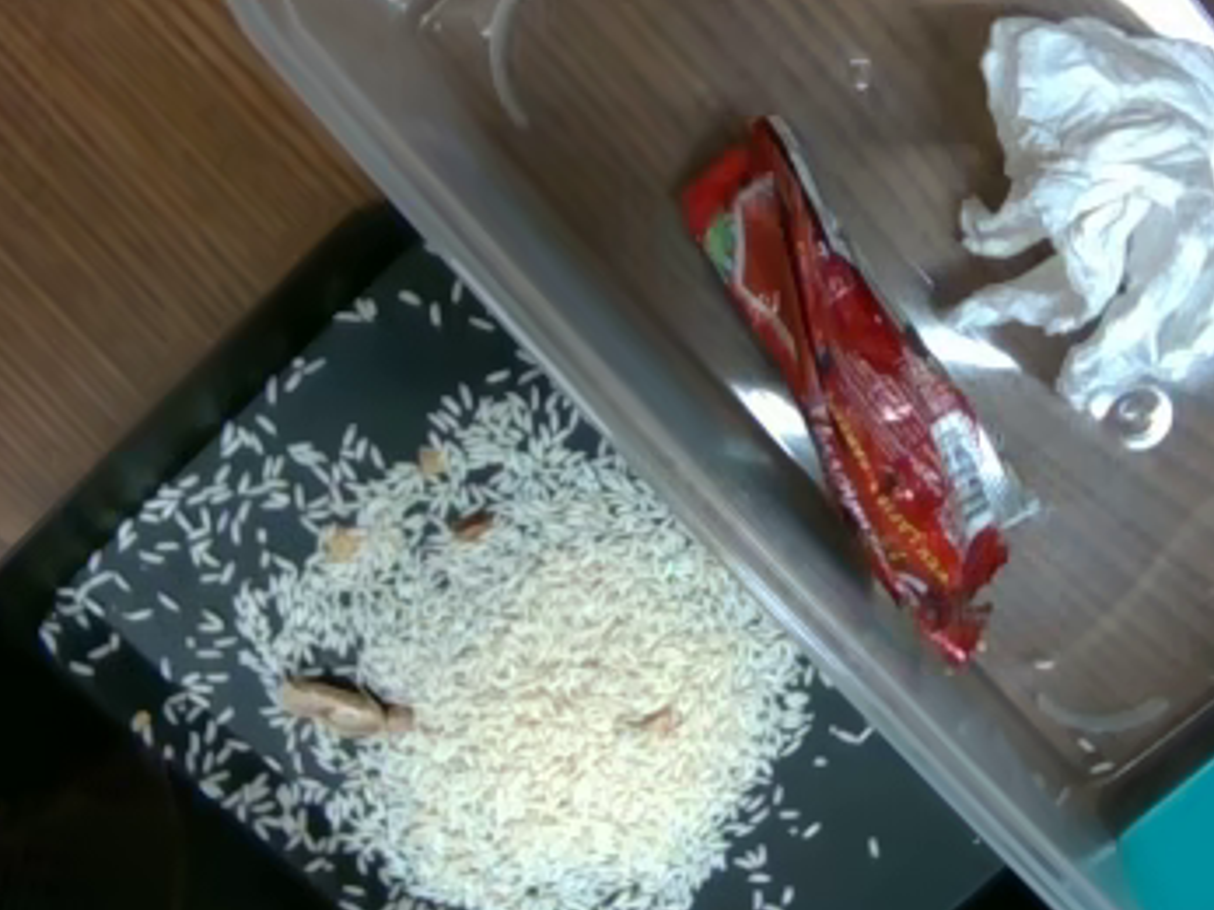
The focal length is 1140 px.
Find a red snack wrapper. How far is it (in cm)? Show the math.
Position in the image: (921, 484)
Opposite edges: (726, 152), (980, 587)
Span in the image = sqrt((980 - 726)^2 + (587 - 152)^2) = 504 px
Actual span ≈ 13.0 cm
Depth = focal length * actual span / span in the image = 1140 * 13.0 / 504 = 29.4 cm
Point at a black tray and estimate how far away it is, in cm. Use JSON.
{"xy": [12, 719], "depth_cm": 29.4}
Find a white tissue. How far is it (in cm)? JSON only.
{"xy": [1194, 197], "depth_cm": 24.5}
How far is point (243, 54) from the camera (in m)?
0.281
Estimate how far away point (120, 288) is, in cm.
29.0
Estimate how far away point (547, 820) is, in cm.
32.4
